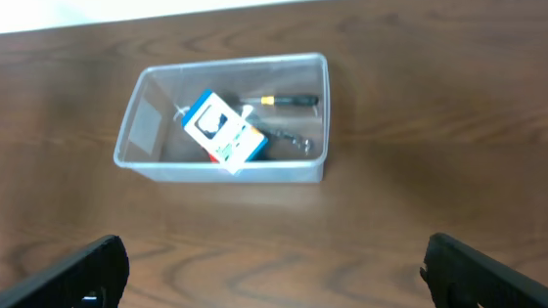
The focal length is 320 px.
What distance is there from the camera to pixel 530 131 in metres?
0.462

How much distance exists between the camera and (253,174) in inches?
18.16

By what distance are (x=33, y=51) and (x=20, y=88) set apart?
0.122m

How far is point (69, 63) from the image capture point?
74.1 centimetres

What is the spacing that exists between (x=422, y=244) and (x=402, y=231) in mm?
29

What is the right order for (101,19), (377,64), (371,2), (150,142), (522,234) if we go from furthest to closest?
(101,19), (371,2), (377,64), (150,142), (522,234)

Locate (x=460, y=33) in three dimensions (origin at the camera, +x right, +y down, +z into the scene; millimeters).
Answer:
(333, -215, 561)

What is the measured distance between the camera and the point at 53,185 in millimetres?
588

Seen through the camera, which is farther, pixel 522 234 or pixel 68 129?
pixel 68 129

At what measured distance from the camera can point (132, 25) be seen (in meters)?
0.754

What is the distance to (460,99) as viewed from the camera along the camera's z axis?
0.505 meters

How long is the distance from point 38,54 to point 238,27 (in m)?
0.530

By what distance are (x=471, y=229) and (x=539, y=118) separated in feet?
0.675

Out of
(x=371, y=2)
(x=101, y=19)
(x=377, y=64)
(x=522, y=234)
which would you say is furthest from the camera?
(x=101, y=19)

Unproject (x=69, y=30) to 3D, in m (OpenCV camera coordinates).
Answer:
(-0.527, -0.319, 0.798)

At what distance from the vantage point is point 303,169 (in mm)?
427

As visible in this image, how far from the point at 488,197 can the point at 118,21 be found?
853mm

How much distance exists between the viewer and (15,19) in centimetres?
81.1

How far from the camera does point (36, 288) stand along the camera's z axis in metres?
0.062

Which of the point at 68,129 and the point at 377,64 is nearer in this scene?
the point at 377,64

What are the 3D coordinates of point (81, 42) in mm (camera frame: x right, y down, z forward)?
(-477, -277, 768)

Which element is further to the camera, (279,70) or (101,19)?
(101,19)

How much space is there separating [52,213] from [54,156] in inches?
4.83
